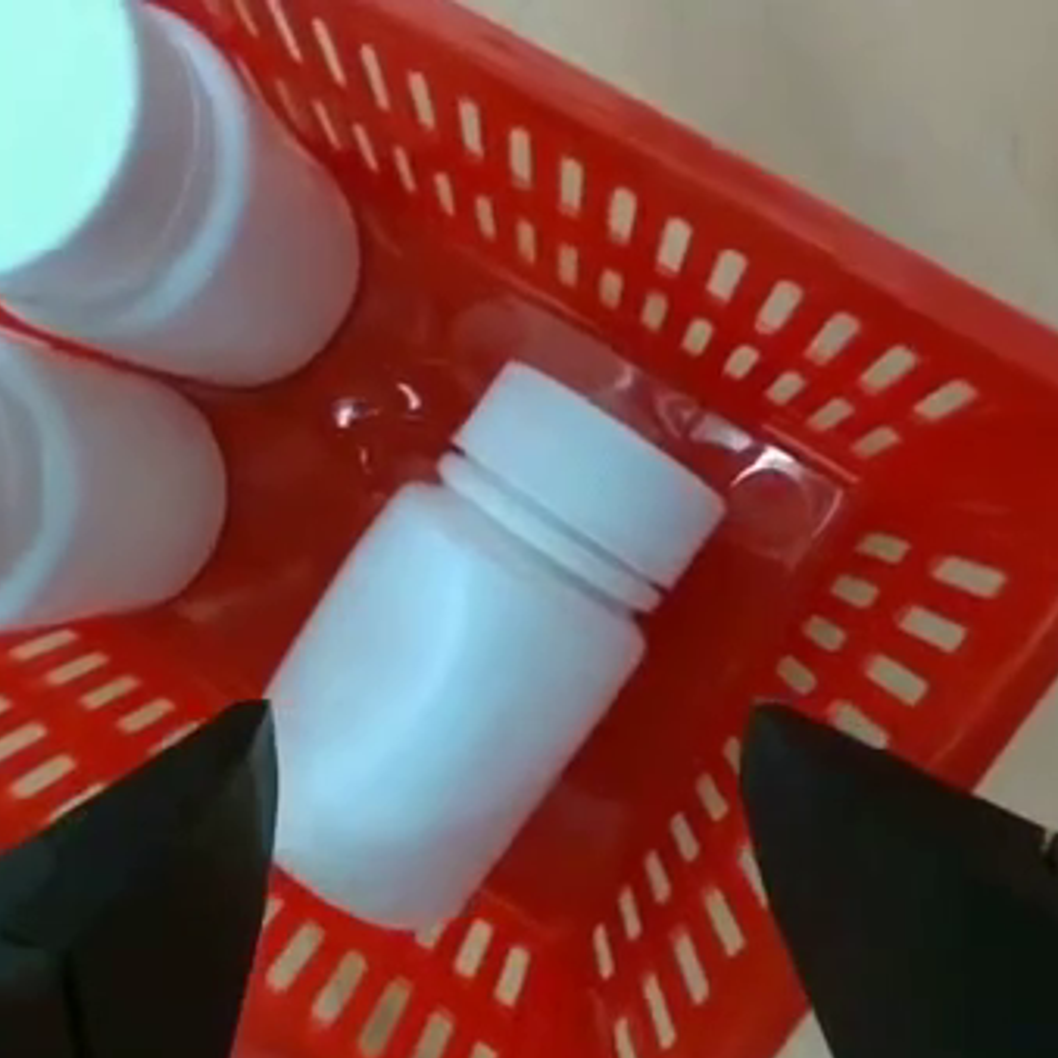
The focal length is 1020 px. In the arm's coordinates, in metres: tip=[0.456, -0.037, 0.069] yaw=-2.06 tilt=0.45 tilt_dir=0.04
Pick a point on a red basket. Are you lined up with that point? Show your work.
Red basket: pixel (594, 1003)
Going straight down, the gripper lands at: (536, 728)
Offset right in the picture ≈ 0.005 m
Offset up in the picture ≈ -0.043 m
Picture right, in the arm's axes = (cos(yaw), sin(yaw)) = (cos(-2.06), sin(-2.06)) = (-0.470, -0.883)
Picture up, in the arm's axes = (-sin(yaw), cos(yaw)) = (0.883, -0.470)
Move = offset right × picture right + offset up × picture up = 0.005 × (-0.470, -0.883) + (-0.043) × (0.883, -0.470) = (-0.040, 0.016) m
Goal = tip + move = (0.456, -0.037) + (-0.040, 0.016) = (0.416, -0.021) m
Distance to move = √((-0.040)² + 0.016²) = 0.043 m
Lined up (within 0.02 m)? 0.043 ≥ 0.02, so no
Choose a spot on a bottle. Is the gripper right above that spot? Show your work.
Bottle: pixel (469, 644)
Going straight down, the gripper lands at: (536, 728)
Offset right in the picture ≈ -0.007 m
Offset up in the picture ≈ 0.011 m
Picture right, in the arm's axes = (cos(yaw), sin(yaw)) = (cos(-2.06), sin(-2.06)) = (-0.470, -0.883)
Picture up, in the arm's axes = (-sin(yaw), cos(yaw)) = (0.883, -0.470)
Move = offset right × picture right + offset up × picture up = -0.007 × (-0.470, -0.883) + 0.011 × (0.883, -0.470) = (0.013, 0.001) m
Goal = tip + move = (0.456, -0.037) + (0.013, 0.001) = (0.469, -0.036) m
Distance to move = √(0.013² + 0.001²) = 0.013 m
Lined up (within 0.02 m)? 0.013 < 0.02, so yes
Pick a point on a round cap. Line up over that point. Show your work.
Round cap: pixel (582, 466)
Going straight down, the gripper lands at: (536, 728)
Offset right in the picture ≈ 0.006 m
Offset up in the picture ≈ 0.033 m
Picture right, in the arm's axes = (cos(yaw), sin(yaw)) = (cos(-2.06), sin(-2.06)) = (-0.470, -0.883)
Picture up, in the arm's axes = (-sin(yaw), cos(yaw)) = (0.883, -0.470)
Move = offset right × picture right + offset up × picture up = 0.006 × (-0.470, -0.883) + 0.033 × (0.883, -0.470) = (0.026, -0.021) m
Goal = tip + move = (0.456, -0.037) + (0.026, -0.021) = (0.482, -0.058) m
Distance to move = √(0.026² + (-0.021)²) = 0.033 m
Lined up already (within 0.02 m)? 0.033 ≥ 0.02, so no
